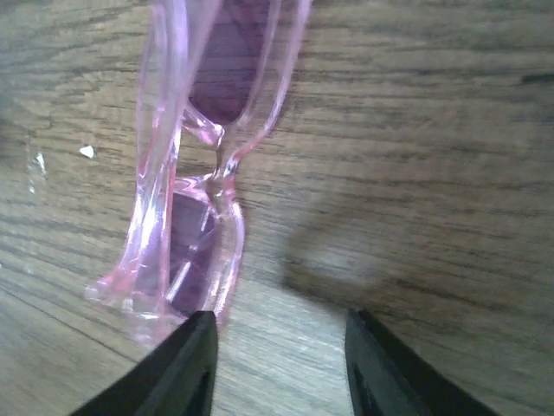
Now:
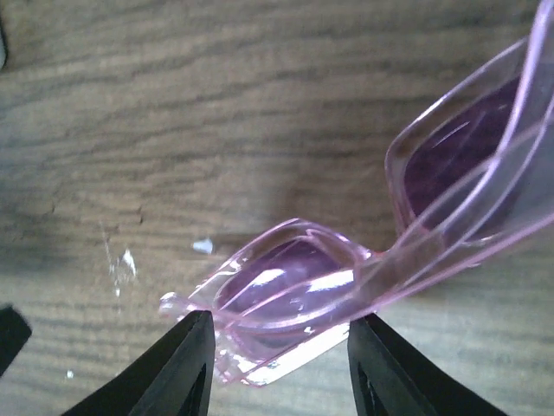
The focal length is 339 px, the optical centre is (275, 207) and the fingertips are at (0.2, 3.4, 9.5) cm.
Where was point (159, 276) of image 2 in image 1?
[58, 177]
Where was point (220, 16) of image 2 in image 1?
out of view
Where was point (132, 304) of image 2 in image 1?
[39, 202]
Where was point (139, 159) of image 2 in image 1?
[52, 72]
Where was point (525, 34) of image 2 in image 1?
out of view
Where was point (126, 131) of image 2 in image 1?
[46, 46]
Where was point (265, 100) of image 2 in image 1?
[131, 23]
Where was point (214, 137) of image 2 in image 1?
[98, 54]
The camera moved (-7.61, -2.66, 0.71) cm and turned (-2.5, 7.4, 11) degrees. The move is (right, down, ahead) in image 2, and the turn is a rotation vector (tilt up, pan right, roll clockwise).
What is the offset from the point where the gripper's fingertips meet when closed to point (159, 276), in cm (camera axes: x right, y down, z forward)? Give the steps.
Same point in image 1: (58, 177)
Lens distortion: small
Without the rotation = (58, 177) rotated by (2.5, -7.4, -11) degrees = (-14, 209)
Parallax in x = -14 - 159 = -173 px
Pixels from centre = -14 - 275 = -289 px
Depth = (focal length * move right - pixels from centre * move ahead) / parallax = (339 * (-7.61) - (-289) * 0.71) / (-173) = (-2579.79 - (-205.19)) / (-173) = -2374.6 / (-173) = 13.7 cm
Right of the camera = (x - centre x) * depth / focal length = (159 - 275) * 13.7 / 339 = -4.7 cm
Down from the camera = (y - centre y) * depth / focal length = (276 - 207) * 13.7 / 339 = 2.8 cm
Offset = (right, down, depth) - fingertips = (-4.7, 2.8, 13.7) - (0.2, 3.4, 9.5) = (-4.9, -0.6, 4.2) cm
Would closing now pinch that exact spot? no
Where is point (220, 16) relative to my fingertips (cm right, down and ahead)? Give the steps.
Same point in image 1: out of view, so can't triangulate
Depth ~ 10.0 cm
Right of the camera = (x - centre x) * depth / focal length = (220 - 275) * 10.0 / 339 = -1.6 cm
Down from the camera = (y - centre y) * depth / focal length = (16 - 207) * 10.0 / 339 = -5.6 cm
Offset = (right, down, depth) - fingertips = (-1.6, -5.6, 10.0) - (0.2, 3.4, 9.5) = (-1.8, -9.0, 0.5) cm
Would closing now pinch that exact spot? no
